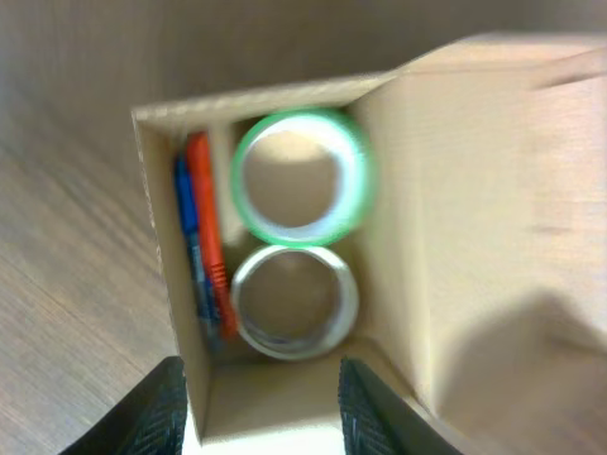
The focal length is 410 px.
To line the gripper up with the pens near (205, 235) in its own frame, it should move 5cm to the left and 6cm down.
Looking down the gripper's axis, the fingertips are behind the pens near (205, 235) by 20cm.
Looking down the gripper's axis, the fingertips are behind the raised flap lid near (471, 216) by 16cm.
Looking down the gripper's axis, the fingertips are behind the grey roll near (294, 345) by 19cm.
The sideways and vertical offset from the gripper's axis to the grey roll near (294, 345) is 2cm to the right and 15cm down.
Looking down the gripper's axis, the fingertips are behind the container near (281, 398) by 13cm.
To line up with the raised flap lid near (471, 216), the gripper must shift right.
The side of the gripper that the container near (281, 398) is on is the right.
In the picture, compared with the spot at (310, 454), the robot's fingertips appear higher.
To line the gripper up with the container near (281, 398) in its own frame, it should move 1cm to the right and 15cm down.
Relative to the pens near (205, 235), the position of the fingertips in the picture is lower.
